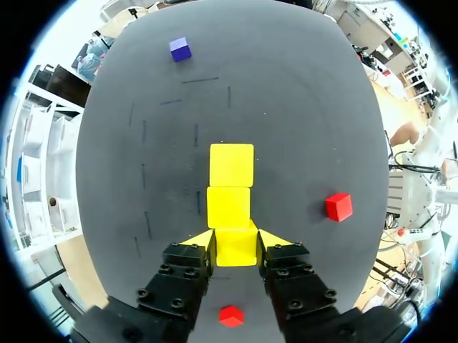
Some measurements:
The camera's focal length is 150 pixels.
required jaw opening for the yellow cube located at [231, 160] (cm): 3.0
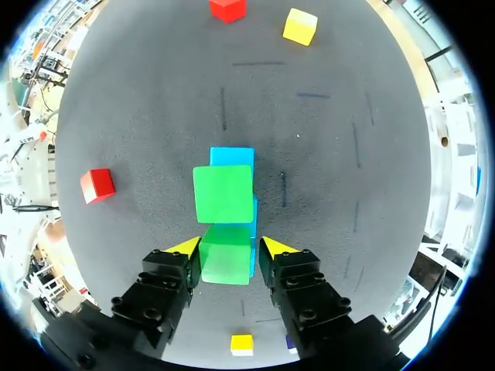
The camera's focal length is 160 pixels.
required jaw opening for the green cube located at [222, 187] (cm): 2.9
